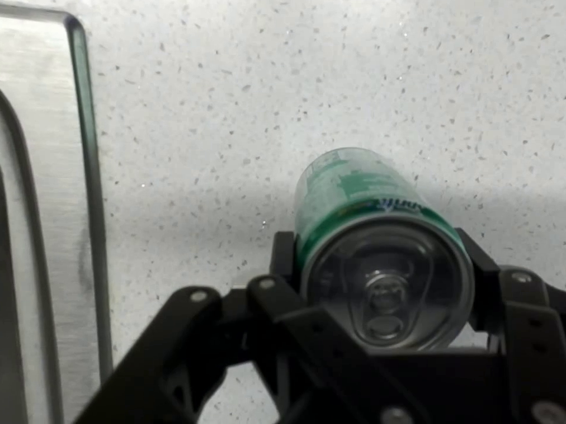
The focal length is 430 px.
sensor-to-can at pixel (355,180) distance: 6 inches
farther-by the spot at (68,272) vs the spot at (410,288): 3 inches
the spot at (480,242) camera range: 10 inches
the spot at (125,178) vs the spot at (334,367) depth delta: 6 inches
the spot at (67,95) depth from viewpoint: 8 inches
